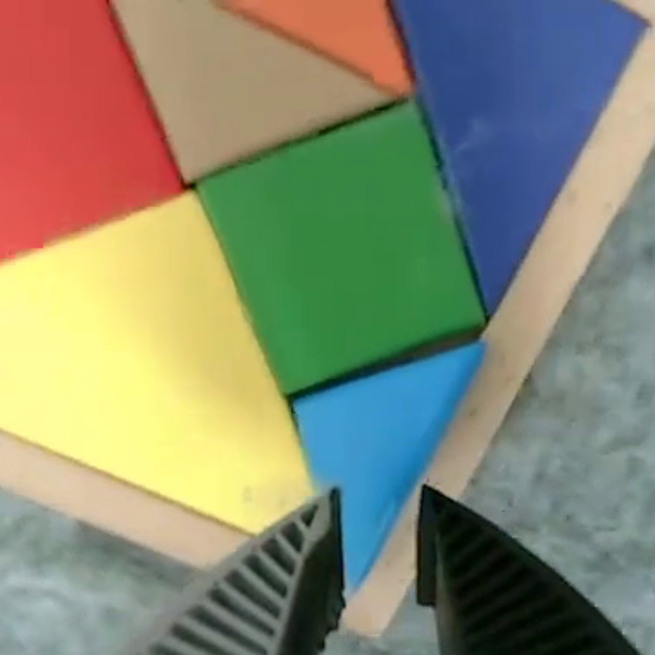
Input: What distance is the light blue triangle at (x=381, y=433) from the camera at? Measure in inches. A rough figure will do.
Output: 5 in
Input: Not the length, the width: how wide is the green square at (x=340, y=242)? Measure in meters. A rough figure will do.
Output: 0.04 m
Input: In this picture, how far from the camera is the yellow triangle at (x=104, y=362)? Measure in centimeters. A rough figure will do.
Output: 13 cm
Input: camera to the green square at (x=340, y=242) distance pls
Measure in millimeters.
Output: 120 mm
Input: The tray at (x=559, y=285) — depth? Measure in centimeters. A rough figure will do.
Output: 12 cm
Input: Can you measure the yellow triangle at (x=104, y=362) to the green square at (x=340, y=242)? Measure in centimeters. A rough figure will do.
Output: 4 cm
